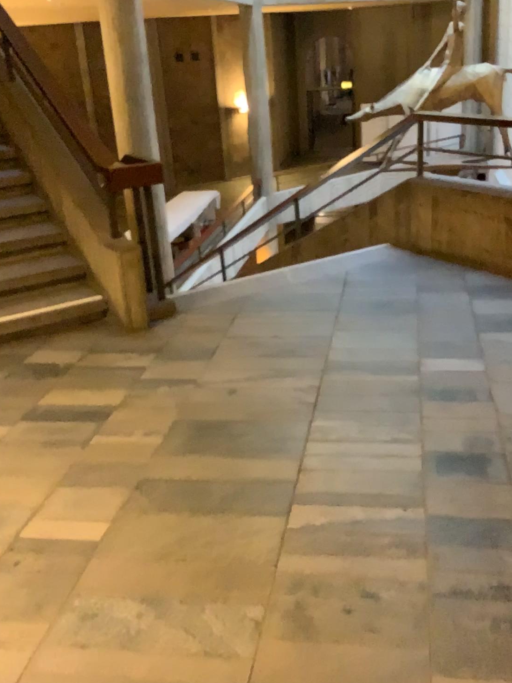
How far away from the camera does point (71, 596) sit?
229cm

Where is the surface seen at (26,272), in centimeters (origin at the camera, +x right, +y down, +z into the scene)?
(-141, -42, 464)

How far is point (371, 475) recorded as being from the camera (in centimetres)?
275

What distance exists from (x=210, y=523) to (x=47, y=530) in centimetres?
56

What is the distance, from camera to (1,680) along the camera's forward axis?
6.61ft

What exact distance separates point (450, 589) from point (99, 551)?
111 cm

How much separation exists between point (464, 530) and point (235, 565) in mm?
738

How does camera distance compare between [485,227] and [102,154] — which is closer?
[102,154]

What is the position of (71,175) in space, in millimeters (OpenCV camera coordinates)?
(-1154, -1040, 4682)

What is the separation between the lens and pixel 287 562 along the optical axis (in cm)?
234

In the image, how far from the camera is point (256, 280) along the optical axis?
498cm

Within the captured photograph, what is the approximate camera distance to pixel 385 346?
12.6 feet

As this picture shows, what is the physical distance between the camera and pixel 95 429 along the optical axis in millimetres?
3261

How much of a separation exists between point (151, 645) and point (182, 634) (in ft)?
0.29

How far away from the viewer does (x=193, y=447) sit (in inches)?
120

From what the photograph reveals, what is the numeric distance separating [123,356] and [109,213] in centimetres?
100

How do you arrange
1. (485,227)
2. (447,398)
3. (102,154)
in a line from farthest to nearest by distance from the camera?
(485,227)
(102,154)
(447,398)

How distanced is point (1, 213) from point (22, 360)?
54.4 inches

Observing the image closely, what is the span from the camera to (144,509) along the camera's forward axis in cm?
267

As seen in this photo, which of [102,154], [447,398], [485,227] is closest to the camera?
[447,398]

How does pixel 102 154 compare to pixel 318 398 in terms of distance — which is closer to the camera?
pixel 318 398

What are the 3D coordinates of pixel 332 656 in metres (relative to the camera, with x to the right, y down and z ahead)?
(0.20, 0.82, 1.98)
